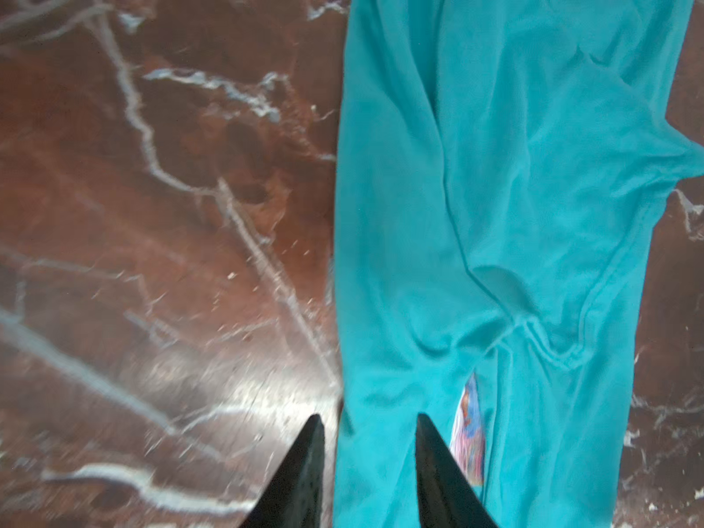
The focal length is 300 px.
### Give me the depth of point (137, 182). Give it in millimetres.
136 mm

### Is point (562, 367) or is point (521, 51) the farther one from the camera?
point (562, 367)

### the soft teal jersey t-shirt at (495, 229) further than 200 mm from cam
no

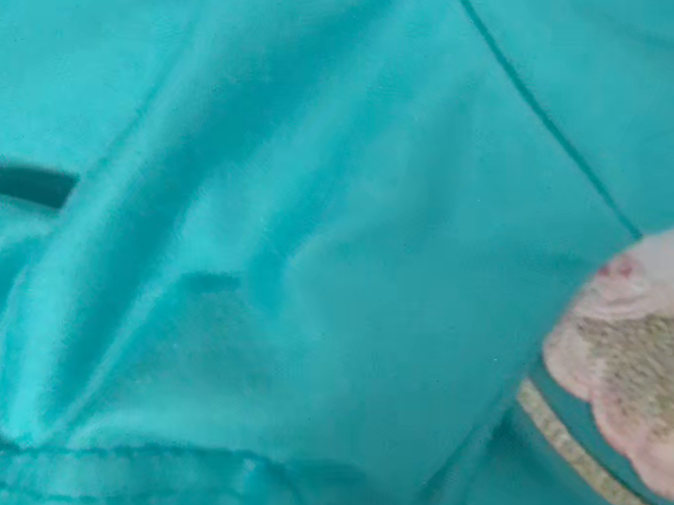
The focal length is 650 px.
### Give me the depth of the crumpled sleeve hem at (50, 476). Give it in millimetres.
105 mm

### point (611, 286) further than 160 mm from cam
no

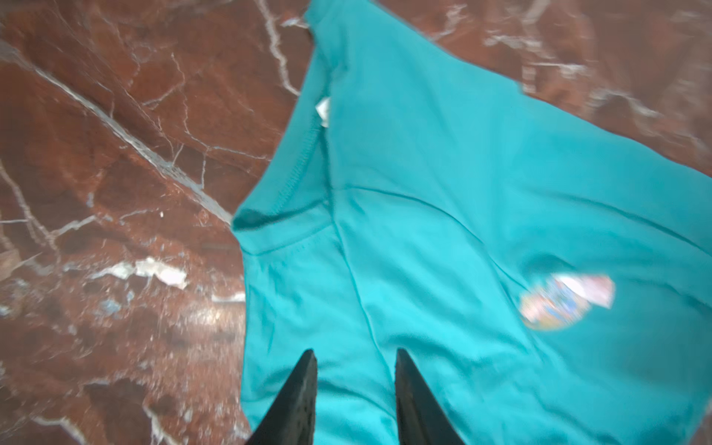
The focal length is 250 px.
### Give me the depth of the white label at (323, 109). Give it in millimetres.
173 mm

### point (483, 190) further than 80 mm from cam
yes

